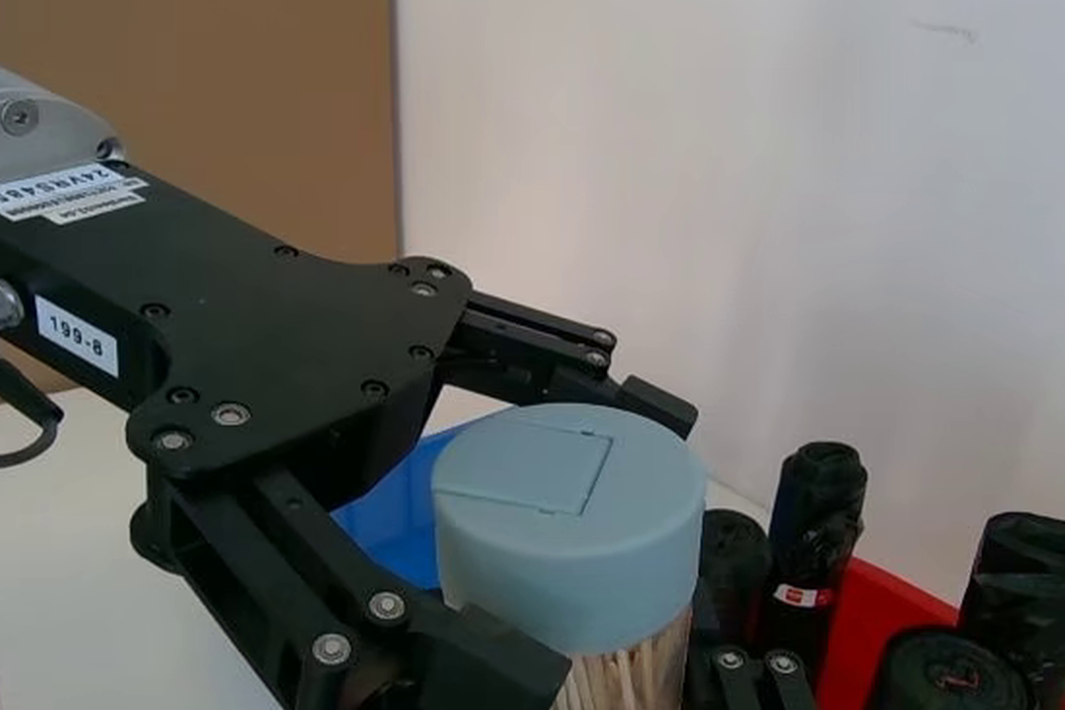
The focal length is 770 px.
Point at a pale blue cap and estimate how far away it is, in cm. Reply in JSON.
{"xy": [569, 507], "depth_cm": 12.3}
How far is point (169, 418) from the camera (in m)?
0.119
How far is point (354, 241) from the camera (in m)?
0.871
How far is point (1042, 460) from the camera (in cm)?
43.9
